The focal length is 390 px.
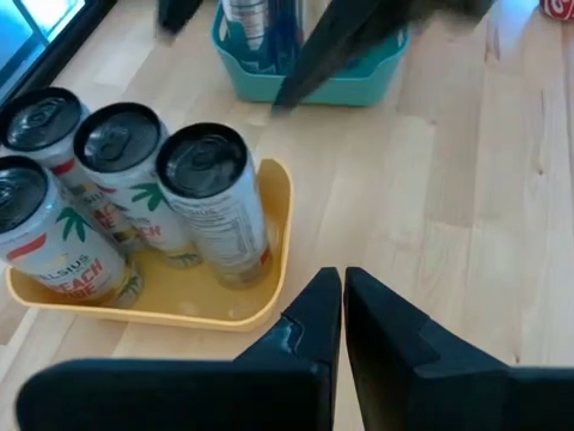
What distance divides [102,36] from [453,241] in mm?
528

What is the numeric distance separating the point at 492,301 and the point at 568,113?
264 mm

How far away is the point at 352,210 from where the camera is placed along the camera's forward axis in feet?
1.277

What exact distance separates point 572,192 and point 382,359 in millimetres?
428

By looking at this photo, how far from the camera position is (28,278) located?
0.286m

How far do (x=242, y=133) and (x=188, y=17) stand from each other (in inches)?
9.41

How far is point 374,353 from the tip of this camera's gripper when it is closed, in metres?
0.039

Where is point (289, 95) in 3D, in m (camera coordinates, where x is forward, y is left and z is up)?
(0.182, -0.001, 0.056)

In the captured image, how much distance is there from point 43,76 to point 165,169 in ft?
1.225

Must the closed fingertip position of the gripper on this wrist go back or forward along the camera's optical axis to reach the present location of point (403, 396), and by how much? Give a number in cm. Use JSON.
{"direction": "back", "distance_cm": 5.2}

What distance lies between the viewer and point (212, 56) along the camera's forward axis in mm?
512

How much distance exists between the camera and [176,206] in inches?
9.00

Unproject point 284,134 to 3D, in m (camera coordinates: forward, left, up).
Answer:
(0.441, 0.003, 0.091)

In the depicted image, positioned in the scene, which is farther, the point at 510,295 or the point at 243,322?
the point at 510,295

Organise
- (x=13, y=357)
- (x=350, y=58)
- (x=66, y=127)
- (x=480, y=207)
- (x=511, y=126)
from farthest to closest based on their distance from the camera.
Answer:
(x=511, y=126) → (x=480, y=207) → (x=13, y=357) → (x=66, y=127) → (x=350, y=58)

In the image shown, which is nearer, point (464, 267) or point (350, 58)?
point (350, 58)

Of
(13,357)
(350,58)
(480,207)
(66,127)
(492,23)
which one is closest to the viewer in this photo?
(350,58)

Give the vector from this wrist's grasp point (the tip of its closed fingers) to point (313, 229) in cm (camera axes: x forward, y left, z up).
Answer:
(27.1, -1.4, 0.7)

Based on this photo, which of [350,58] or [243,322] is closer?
[350,58]

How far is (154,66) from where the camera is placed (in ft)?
1.664

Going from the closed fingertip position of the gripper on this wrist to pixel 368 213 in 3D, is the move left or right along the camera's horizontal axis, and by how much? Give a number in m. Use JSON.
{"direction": "right", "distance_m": 0.070}

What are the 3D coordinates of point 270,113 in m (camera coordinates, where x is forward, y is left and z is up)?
(0.458, 0.019, 0.120)

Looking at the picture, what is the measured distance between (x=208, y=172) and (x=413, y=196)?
241 mm

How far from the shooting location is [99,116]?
0.839 ft

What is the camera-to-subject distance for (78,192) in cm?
27.3

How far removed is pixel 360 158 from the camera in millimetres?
420

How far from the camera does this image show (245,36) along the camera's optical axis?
403mm
